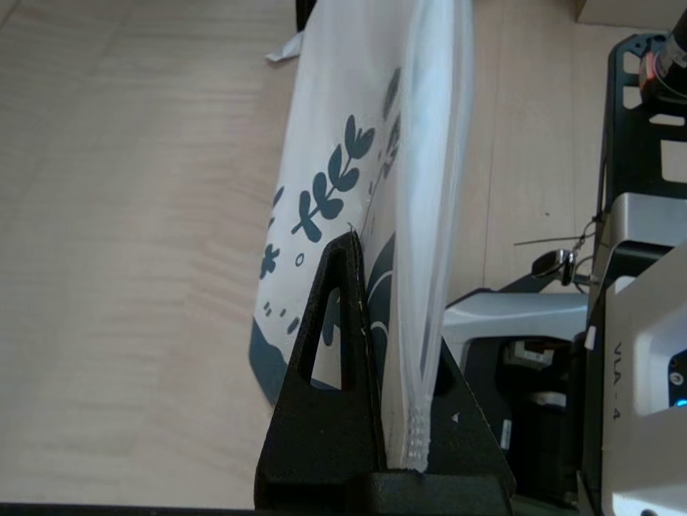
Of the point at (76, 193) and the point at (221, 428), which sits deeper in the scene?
The point at (76, 193), I'd say.
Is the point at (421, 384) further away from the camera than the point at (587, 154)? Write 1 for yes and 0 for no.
0
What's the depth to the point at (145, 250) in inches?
Maybe 10.3 inches.
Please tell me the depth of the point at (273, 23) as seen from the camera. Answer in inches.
The depth is 13.4 inches.
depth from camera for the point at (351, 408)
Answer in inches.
It's roughly 3.0 inches from the lens.
